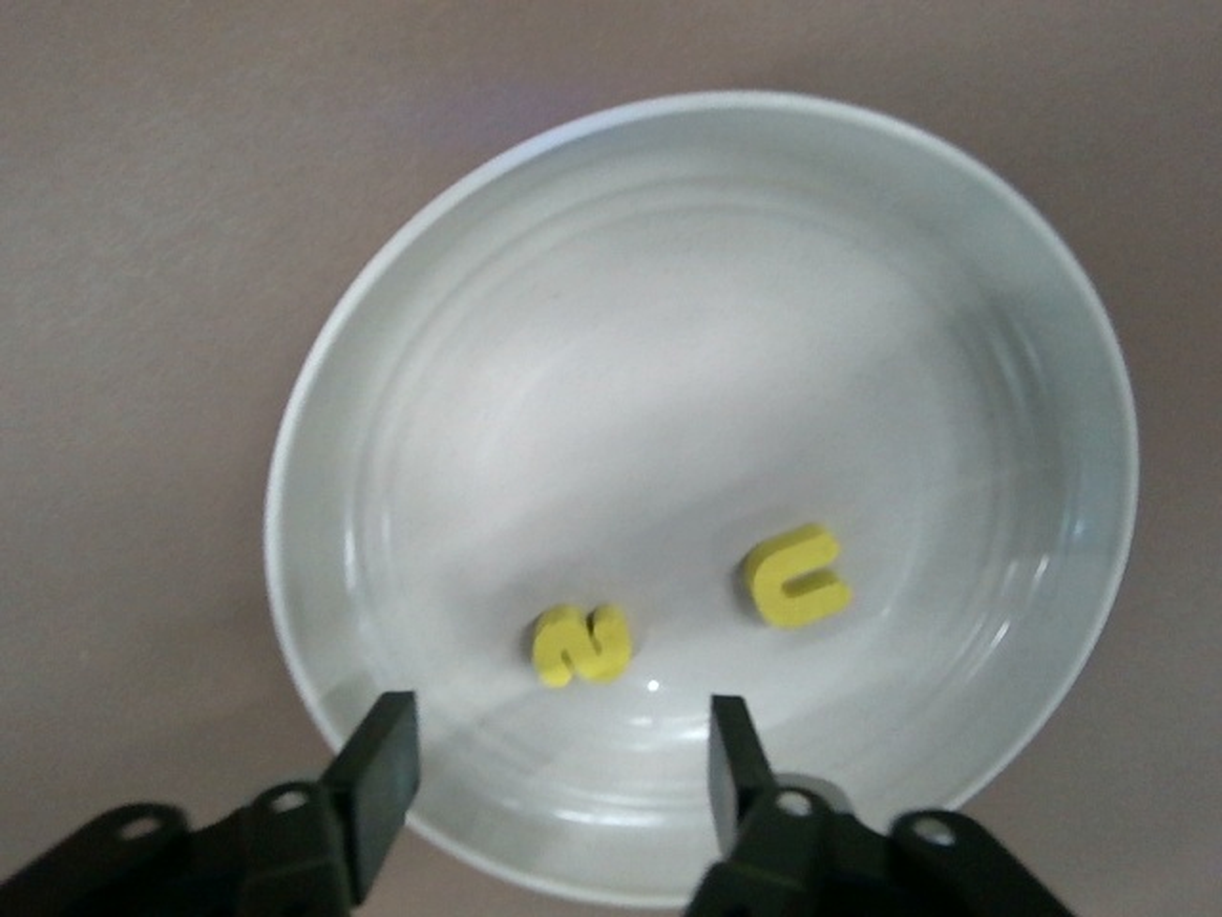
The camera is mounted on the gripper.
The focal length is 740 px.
- Point to the beige plate, then give the depth in millimetres.
- (382, 383), 161 mm
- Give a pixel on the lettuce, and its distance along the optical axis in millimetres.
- I can't spot any lettuce.
